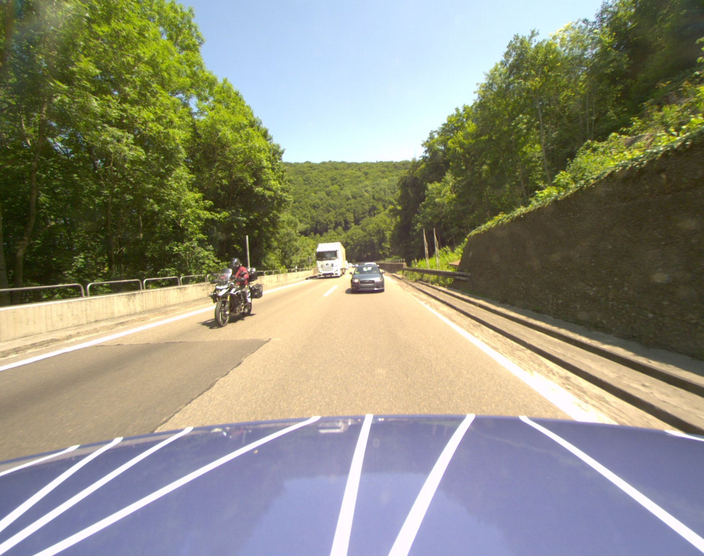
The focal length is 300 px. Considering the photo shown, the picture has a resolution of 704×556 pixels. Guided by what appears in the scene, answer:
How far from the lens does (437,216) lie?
213 ft

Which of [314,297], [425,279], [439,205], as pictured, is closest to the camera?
[314,297]

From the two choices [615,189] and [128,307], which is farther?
[128,307]

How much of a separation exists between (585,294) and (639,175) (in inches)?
85.7

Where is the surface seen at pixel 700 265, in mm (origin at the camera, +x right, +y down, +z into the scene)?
(4336, -153, 3465)

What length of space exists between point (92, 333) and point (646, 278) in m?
11.8

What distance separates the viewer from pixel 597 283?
4987 millimetres

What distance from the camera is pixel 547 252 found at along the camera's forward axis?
6743mm

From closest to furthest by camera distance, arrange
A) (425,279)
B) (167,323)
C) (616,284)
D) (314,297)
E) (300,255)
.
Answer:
(616,284), (167,323), (314,297), (425,279), (300,255)

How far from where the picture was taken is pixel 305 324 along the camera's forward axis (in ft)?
27.6

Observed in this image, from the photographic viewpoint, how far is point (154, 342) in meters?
7.27

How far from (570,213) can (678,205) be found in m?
2.33

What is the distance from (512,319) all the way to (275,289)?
1774cm

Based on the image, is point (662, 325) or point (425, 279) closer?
point (662, 325)

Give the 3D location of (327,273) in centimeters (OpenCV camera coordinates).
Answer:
(-254, -54, 3299)

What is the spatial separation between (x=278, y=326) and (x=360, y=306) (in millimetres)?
3721

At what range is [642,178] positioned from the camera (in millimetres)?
4620

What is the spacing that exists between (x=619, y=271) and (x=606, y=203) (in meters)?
1.45

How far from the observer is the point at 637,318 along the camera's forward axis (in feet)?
13.7

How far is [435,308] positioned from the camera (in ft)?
33.4

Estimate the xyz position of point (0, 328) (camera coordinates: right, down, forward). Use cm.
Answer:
(-729, 103, 677)

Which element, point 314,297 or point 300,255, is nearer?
point 314,297

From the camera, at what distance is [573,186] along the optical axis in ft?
22.6
